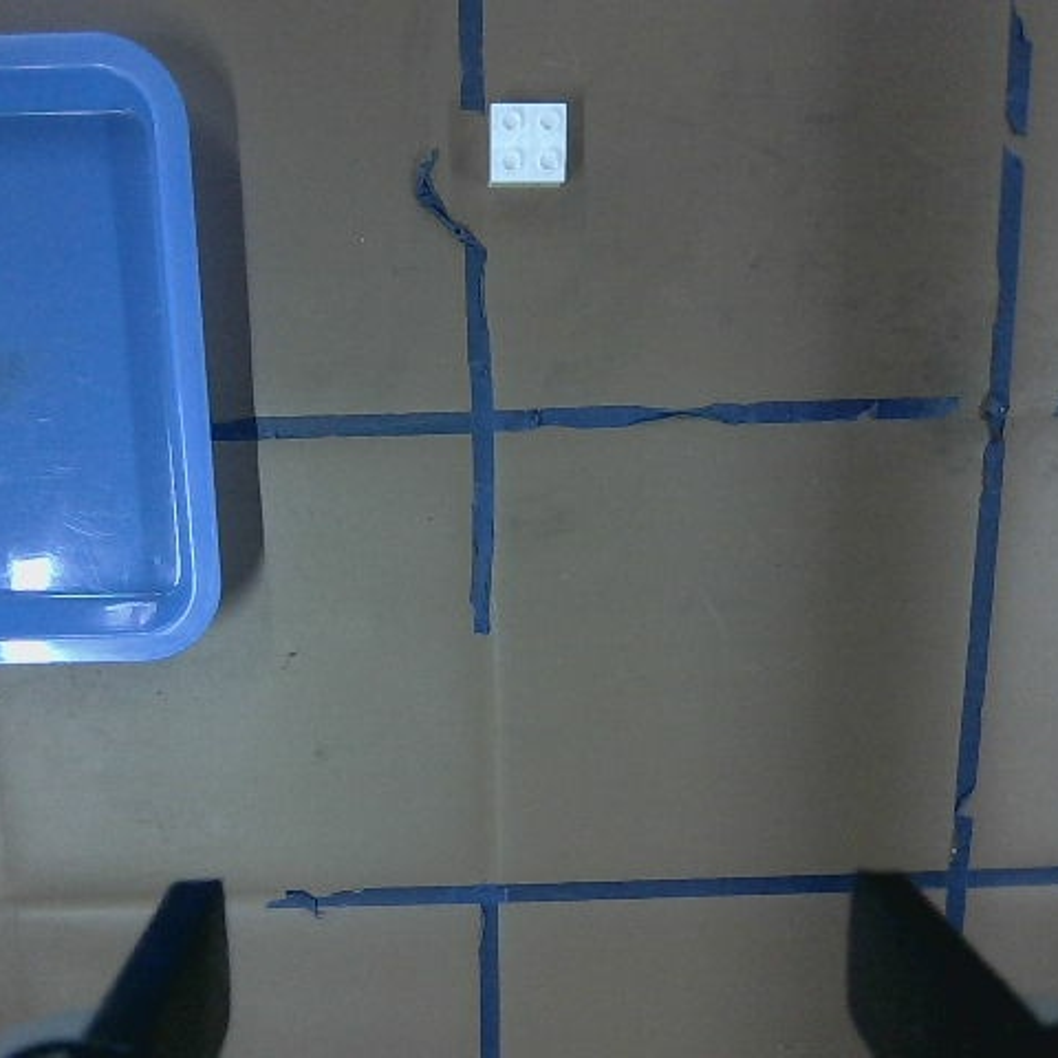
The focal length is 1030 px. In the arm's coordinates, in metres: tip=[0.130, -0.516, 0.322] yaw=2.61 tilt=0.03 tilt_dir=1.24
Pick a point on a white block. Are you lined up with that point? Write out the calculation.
White block: pixel (527, 131)
Where the gripper would land: (479, 556)
Offset right in the image ≈ 0.022 m
Offset up in the image ≈ 0.185 m
Image right, in the arm's axes = (cos(yaw), sin(yaw)) = (cos(2.61), sin(2.61)) = (-0.862, 0.507)
Image up, in the arm's axes = (-sin(yaw), cos(yaw)) = (-0.507, -0.862)
Move = offset right × image right + offset up × image up = 0.022 × (-0.862, 0.507) + 0.185 × (-0.507, -0.862) = (-0.113, -0.148) m
Goal = tip + move = (0.130, -0.516) + (-0.113, -0.148) = (0.017, -0.664) m
Distance to move = √((-0.113)² + (-0.148)²) = 0.186 m
Lined up (within 0.02 m)? 0.186 ≥ 0.02, so no
